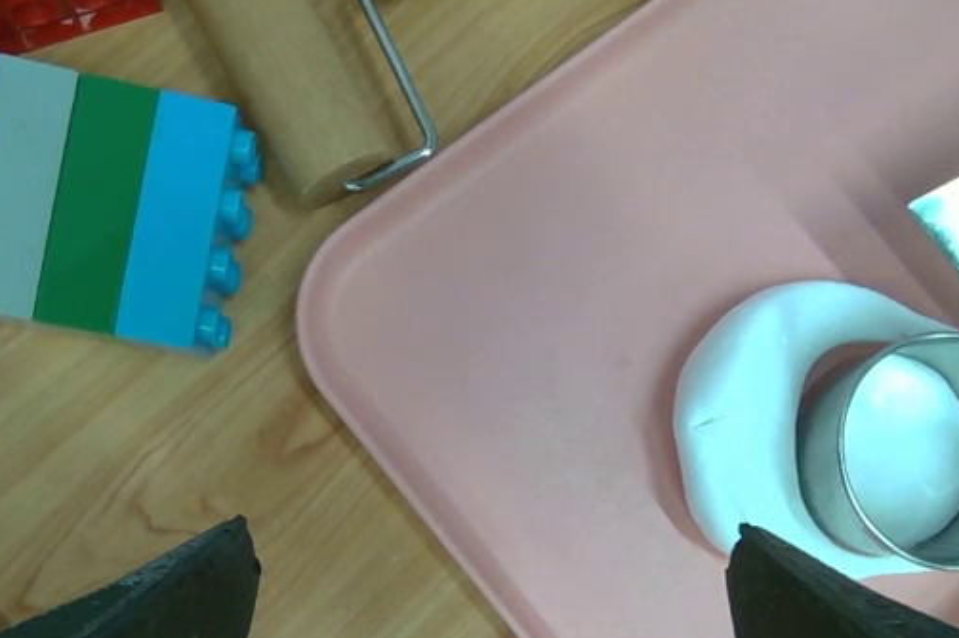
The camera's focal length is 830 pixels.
To keep a napkin apart from the soft white dough crescent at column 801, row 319, which side of the photo, left or right, should it be placed on?
left

In a list sorted by increasing x-coordinate, would an object exactly at the image centre come before or after the soft white dough crescent?
before

